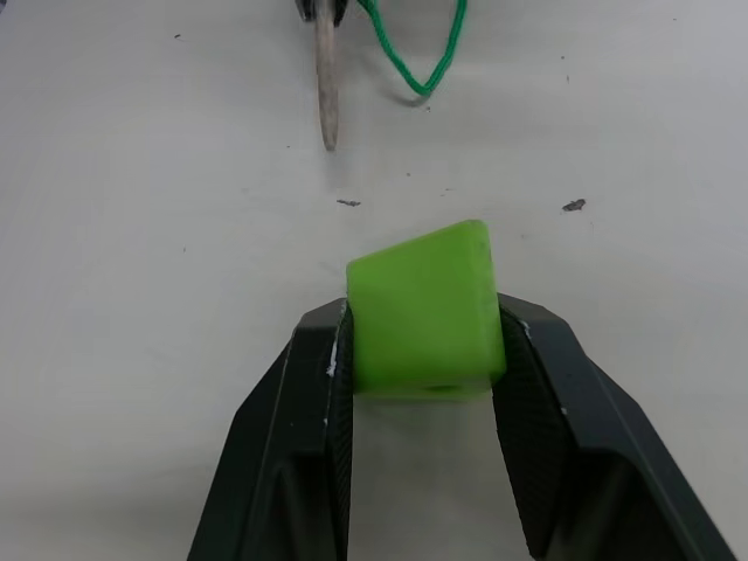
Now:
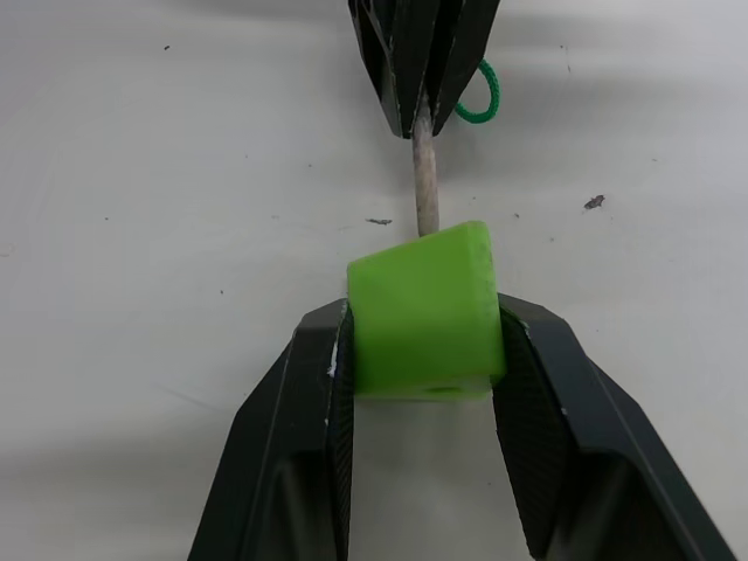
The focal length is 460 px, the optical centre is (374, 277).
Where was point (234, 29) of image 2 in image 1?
out of view
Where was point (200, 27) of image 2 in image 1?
out of view
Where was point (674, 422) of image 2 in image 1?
hidden
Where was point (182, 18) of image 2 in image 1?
out of view
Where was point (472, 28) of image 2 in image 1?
out of view
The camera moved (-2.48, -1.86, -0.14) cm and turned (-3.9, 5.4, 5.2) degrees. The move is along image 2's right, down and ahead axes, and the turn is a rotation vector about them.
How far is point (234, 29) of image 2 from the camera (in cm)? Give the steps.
Same point in image 1: out of view, so can't triangulate
Depth ~ 12.5 cm
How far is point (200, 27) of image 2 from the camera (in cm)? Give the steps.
Same point in image 1: out of view, so can't triangulate
Depth ~ 12.4 cm
